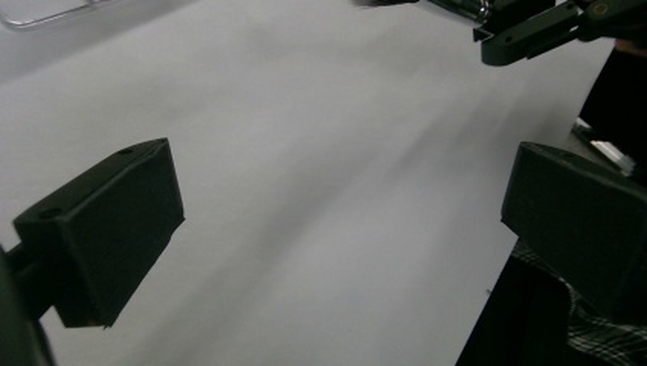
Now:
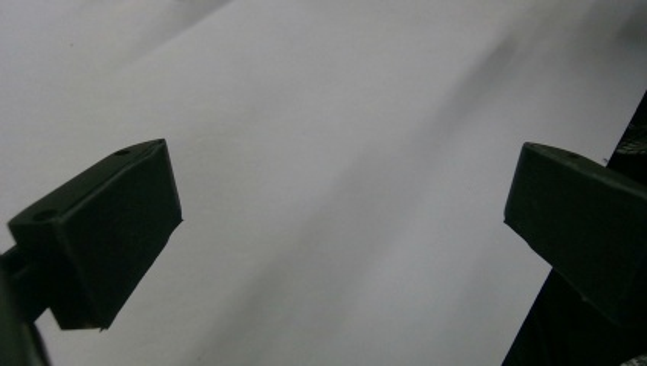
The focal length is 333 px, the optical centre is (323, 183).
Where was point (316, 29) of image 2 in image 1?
[205, 104]
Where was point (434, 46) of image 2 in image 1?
[340, 142]
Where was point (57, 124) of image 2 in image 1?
out of view
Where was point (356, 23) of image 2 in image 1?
[256, 102]
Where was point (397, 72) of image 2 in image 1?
[293, 173]
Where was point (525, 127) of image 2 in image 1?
[420, 252]
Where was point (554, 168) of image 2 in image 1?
on the gripper
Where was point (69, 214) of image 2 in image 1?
on the gripper
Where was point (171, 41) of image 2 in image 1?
out of view
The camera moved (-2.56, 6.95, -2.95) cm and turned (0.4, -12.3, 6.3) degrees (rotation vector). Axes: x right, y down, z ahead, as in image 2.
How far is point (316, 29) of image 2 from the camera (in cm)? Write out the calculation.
Match in image 1: (205, 104)
Lens distortion: small
With the camera's turn undone = (205, 104) rotated by (-0.4, 12.3, -6.3) degrees = (274, 119)
Disparity in y = 119 - 29 = 90 px
Pixels from centre = 119 - 183 = -64 px
Depth = (focal length * move down - pixels from centre * move ahead) / disparity = (333 * 6.95 - (-64) * (-2.95)) / 90 = (2314.35 - 188.8) / 90 = 2125.55 / 90 = 23.6 cm
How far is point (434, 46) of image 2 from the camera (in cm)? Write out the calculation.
Match in image 1: (340, 142)
Lens distortion: small
With the camera's turn undone = (340, 142) rotated by (-0.4, 12.3, -6.3) degrees = (409, 137)
Disparity in y = 137 - 46 = 91 px
Pixels from centre = 137 - 183 = -46 px
Depth = (focal length * move down - pixels from centre * move ahead) / disparity = (333 * 6.95 - (-46) * (-2.95)) / 91 = (2314.35 - 135.7) / 91 = 2178.65 / 91 = 23.9 cm
